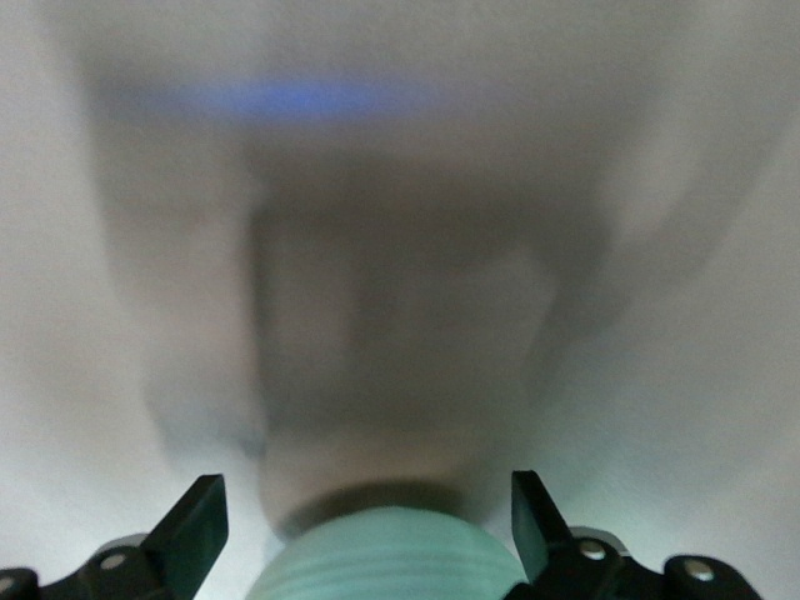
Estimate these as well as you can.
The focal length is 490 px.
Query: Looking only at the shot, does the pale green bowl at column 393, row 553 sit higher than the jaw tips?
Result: no
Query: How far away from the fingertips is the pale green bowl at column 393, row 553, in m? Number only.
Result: 0.025
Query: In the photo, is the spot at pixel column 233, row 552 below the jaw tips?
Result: yes
